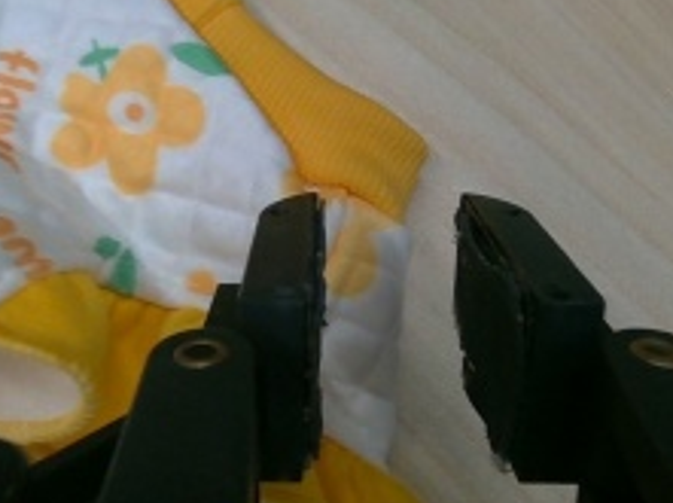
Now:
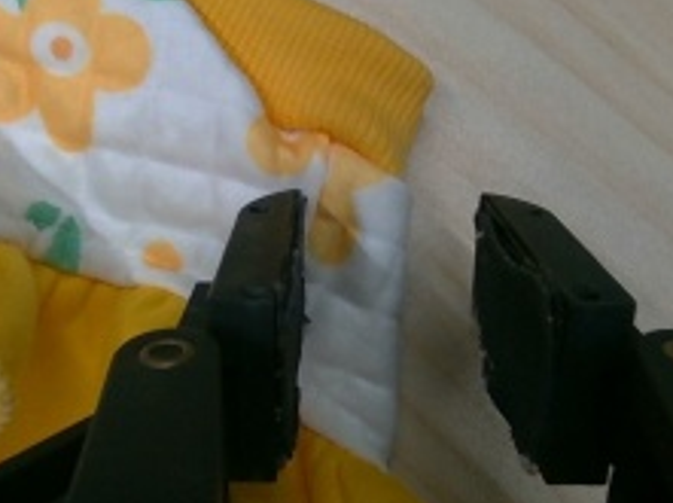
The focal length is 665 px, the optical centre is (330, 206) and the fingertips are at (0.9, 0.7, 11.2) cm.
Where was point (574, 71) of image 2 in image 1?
[541, 146]
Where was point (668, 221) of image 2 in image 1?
[616, 271]
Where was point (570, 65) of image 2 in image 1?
[539, 141]
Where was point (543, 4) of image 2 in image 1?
[517, 90]
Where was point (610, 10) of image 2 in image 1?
[572, 97]
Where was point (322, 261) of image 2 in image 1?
[340, 293]
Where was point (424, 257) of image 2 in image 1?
[420, 296]
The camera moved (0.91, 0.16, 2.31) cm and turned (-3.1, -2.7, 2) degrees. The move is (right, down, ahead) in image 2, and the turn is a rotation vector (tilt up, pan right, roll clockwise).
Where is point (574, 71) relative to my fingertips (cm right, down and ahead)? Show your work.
Same point in image 1: (541, 146)
Lens distortion: small
With the camera's turn undone = (541, 146) rotated by (3.1, 2.7, -2) degrees = (575, 100)
Parallax in y = 100 - 71 = 29 px
Pixels from centre = 100 - 206 = -106 px
Depth = (focal length × move down - pixels from centre × move ahead) / parallax = (665 × 0.16 - (-106) × 2.31) / 29 = (106.4 - (-244.86)) / 29 = 351.26 / 29 = 12.1 cm
Right of the camera = (x - centre x) × depth / focal length = (574 - 330) × 12.1 / 665 = 4.4 cm
Down from the camera = (y - centre y) × depth / focal length = (71 - 206) × 12.1 / 665 = -2.5 cm
Offset = (right, down, depth) - fingertips = (4.4, -2.5, 12.1) - (0.9, 0.7, 11.2) = (3.5, -3.2, 0.9) cm
Between the fingers? no
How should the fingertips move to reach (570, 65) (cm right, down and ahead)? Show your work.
Same point in image 1: (539, 141)
Lens distortion: small
With the camera's turn undone = (539, 141) rotated by (3.1, 2.7, -2) degrees = (573, 95)
Parallax in y = 95 - 65 = 30 px
Pixels from centre = 95 - 206 = -111 px
Depth = (focal length × move down - pixels from centre × move ahead) / parallax = (665 × 0.16 - (-111) × 2.31) / 30 = (106.4 - (-256.41)) / 30 = 362.81 / 30 = 12.1 cm
Right of the camera = (x - centre x) × depth / focal length = (570 - 330) × 12.1 / 665 = 4.4 cm
Down from the camera = (y - centre y) × depth / focal length = (65 - 206) × 12.1 / 665 = -2.6 cm
Offset = (right, down, depth) - fingertips = (4.4, -2.6, 12.1) - (0.9, 0.7, 11.2) = (3.5, -3.3, 0.9) cm
Between the fingers? no
